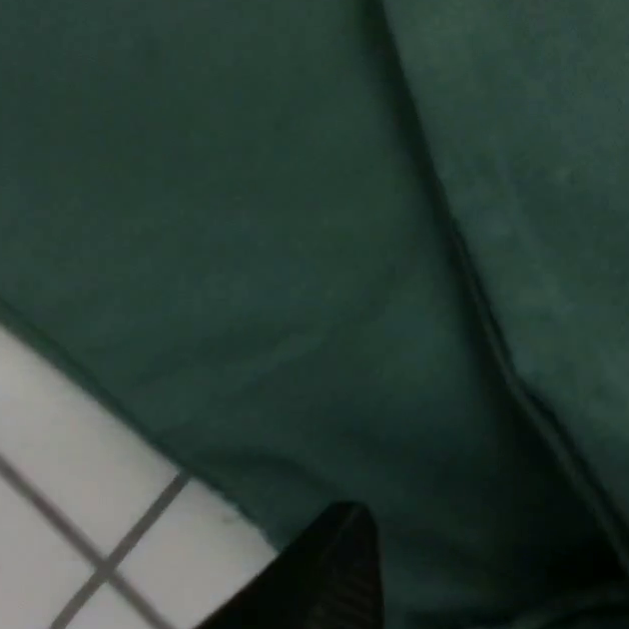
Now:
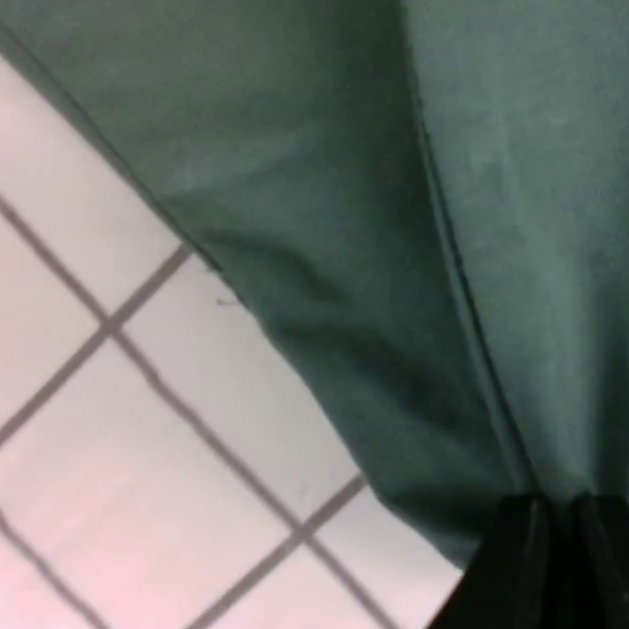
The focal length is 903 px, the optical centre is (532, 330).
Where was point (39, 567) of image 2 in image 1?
out of view
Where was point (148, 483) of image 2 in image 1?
out of view
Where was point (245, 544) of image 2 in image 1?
out of view
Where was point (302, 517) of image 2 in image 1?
out of view
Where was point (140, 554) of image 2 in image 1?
out of view
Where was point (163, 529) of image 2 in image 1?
out of view
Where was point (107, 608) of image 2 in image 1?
out of view
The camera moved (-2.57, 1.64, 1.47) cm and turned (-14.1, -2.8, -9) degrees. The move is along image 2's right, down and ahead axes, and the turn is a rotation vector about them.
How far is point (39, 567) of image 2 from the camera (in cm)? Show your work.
Same point in image 1: out of view, so can't triangulate
Depth ≈ 16.3 cm
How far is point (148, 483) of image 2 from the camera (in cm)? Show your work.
Same point in image 1: out of view, so can't triangulate
Depth ≈ 15.9 cm
